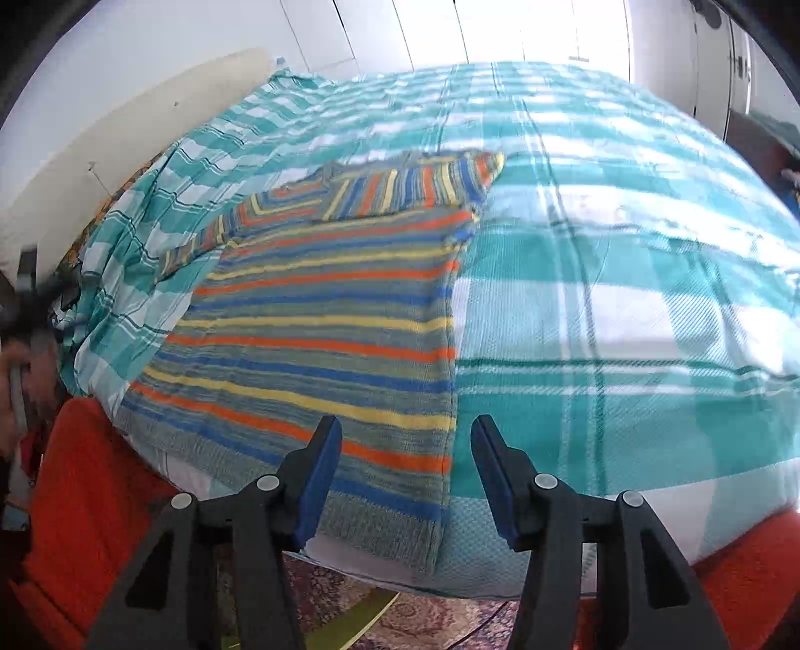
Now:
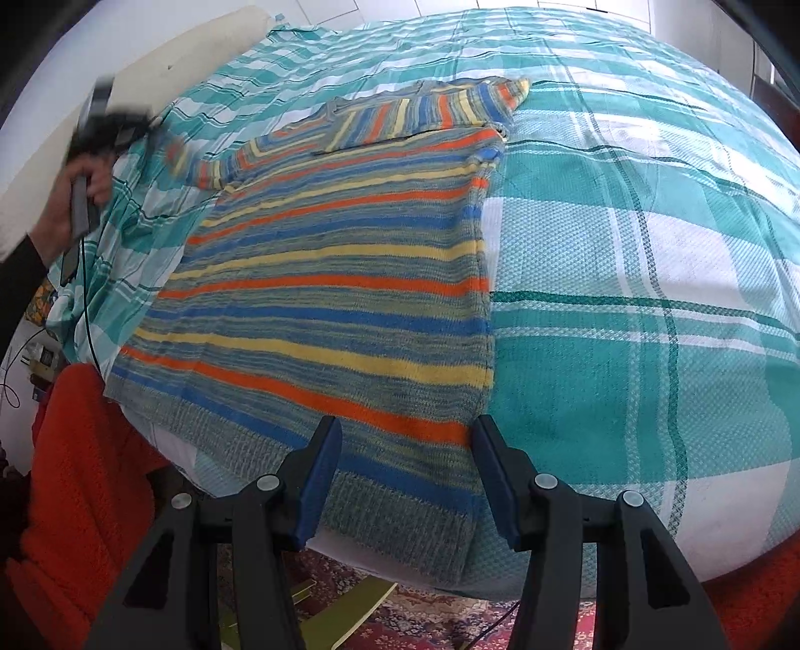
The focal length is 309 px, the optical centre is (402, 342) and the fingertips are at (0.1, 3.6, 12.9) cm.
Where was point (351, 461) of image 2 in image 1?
[350, 484]
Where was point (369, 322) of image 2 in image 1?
[362, 381]
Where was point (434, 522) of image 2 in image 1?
[413, 529]
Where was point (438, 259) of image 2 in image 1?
[416, 332]
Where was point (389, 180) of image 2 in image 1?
[377, 258]
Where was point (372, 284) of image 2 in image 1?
[364, 351]
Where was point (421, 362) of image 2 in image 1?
[402, 413]
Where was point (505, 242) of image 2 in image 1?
[469, 318]
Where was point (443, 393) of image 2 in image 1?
[419, 435]
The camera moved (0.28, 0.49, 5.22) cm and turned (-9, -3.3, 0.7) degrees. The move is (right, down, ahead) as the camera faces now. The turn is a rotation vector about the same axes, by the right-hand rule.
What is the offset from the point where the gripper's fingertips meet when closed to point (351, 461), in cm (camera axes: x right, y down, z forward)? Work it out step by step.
Match in image 1: (350, 484)
Lens distortion: too large to triangulate
Depth ≈ 14.0 cm
Right of the camera ≈ -2.5 cm
Down from the camera ≈ 5.7 cm
From the fingertips = (right, down, depth) − fingertips = (-2.5, 5.7, 14.0) − (0.1, 3.6, 12.9) = (-2.6, 2.1, 1.1) cm
Between the fingers? no
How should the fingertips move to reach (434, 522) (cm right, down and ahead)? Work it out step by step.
Match in image 1: (413, 529)
Lens distortion: too large to triangulate
Depth ≈ 11.5 cm
Right of the camera ≈ 1.3 cm
Down from the camera ≈ 7.7 cm
From the fingertips = (right, down, depth) − fingertips = (1.3, 7.7, 11.5) − (0.1, 3.6, 12.9) = (1.2, 4.1, -1.4) cm
Between the fingers? no
